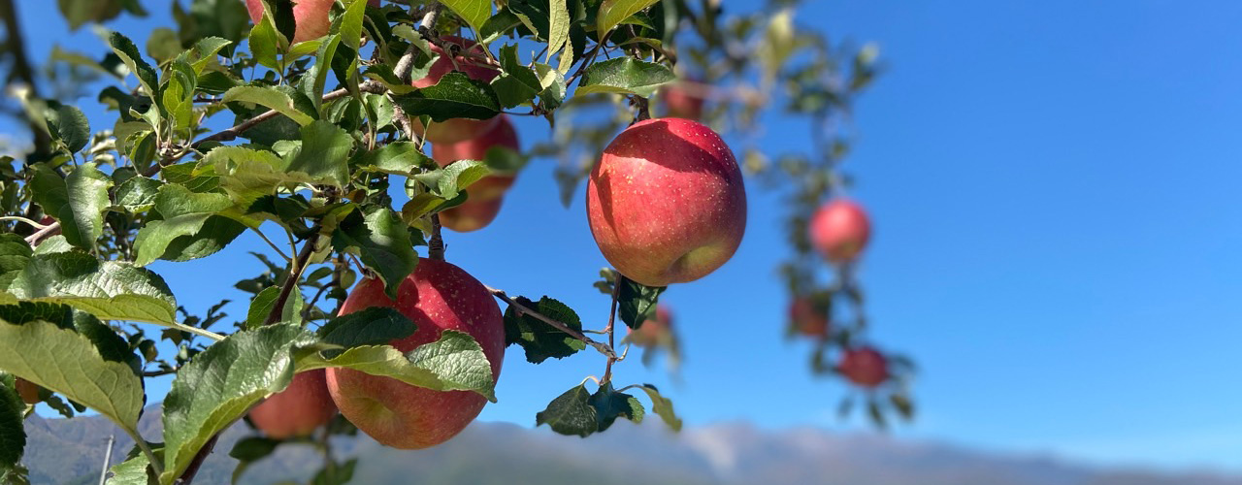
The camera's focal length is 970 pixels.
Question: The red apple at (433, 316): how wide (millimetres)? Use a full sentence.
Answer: In reality, the red apple at (433, 316) is 87mm wide.

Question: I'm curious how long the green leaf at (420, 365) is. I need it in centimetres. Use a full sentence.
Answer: Physically, the green leaf at (420, 365) is about 7.5cm in length.

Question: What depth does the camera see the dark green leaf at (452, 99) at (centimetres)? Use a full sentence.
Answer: The camera sees the dark green leaf at (452, 99) at a depth of 47.0cm.

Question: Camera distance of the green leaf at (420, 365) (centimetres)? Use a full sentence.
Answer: The green leaf at (420, 365) has a depth from the camera of 38.3cm.

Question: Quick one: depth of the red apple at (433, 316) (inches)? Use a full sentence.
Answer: The z-distance from the camera to the red apple at (433, 316) is 19.0in.

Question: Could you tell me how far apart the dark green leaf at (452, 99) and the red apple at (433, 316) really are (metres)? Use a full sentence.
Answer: The dark green leaf at (452, 99) and the red apple at (433, 316) sit about 0.108m from each other.

